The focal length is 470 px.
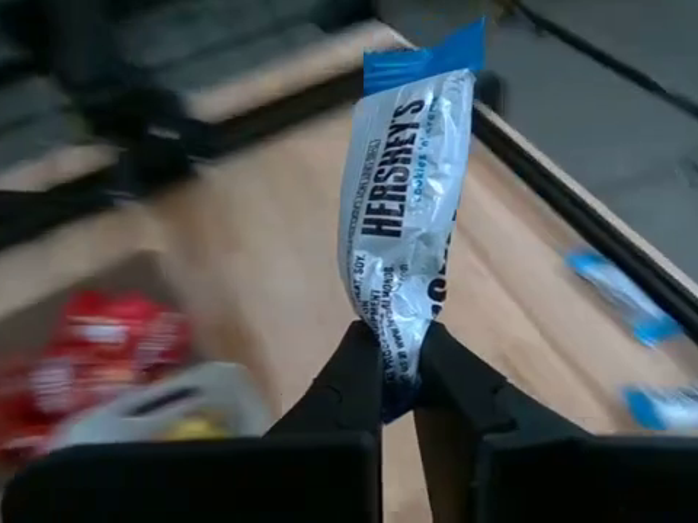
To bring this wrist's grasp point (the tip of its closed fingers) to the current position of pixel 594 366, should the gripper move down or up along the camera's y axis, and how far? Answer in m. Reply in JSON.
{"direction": "down", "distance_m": 0.065}

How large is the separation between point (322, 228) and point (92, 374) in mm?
257

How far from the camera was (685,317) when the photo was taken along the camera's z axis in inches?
14.23

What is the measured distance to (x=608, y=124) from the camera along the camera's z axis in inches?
69.97

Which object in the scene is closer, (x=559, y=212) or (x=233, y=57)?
(x=559, y=212)

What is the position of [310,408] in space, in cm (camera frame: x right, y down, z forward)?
(-0.5, 2.1, 6.6)

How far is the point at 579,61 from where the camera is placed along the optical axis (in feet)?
6.762

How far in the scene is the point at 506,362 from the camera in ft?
1.255

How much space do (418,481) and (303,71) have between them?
1.978ft

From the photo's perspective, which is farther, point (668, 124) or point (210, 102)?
point (668, 124)

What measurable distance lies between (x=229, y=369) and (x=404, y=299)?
0.270m

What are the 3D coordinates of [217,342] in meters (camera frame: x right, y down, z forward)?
(-0.124, 0.077, 0.449)

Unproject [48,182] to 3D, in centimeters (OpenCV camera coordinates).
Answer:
(-42.1, -11.1, 66.6)

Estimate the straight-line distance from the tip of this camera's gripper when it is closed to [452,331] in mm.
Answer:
313

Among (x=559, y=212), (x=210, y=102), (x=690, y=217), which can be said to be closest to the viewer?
(x=559, y=212)

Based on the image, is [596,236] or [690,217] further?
[690,217]

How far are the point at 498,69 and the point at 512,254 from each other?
1.973 meters

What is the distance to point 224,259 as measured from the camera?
516 mm

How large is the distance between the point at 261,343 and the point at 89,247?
0.279 m

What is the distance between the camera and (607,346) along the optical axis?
1.226 ft

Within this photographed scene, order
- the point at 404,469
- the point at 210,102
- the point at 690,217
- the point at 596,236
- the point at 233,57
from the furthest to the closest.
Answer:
the point at 233,57 > the point at 690,217 > the point at 210,102 > the point at 596,236 > the point at 404,469

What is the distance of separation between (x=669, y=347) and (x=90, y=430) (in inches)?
17.41

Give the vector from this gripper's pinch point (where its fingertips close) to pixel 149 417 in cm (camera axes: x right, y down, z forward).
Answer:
(-16.4, 10.0, 24.8)

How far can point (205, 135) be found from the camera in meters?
0.636

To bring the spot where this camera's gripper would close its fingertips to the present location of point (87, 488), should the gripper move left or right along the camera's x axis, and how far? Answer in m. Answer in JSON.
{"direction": "left", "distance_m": 0.033}

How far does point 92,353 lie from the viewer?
0.390 metres

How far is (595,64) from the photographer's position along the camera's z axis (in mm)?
2027
